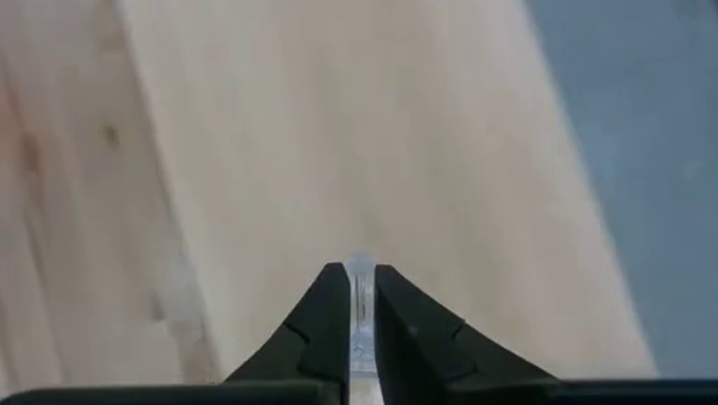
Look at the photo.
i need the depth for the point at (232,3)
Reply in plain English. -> Looks like 23 cm.
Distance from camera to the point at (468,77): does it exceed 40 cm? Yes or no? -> no
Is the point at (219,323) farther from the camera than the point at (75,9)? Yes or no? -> no
